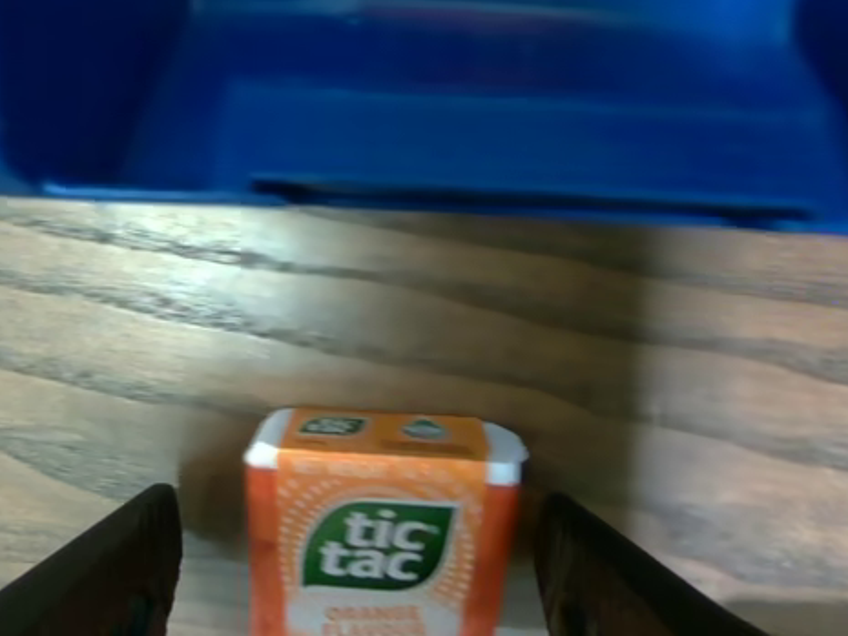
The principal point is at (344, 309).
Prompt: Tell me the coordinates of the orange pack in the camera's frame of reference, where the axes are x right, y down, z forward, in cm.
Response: (0.6, 2.5, 8.4)

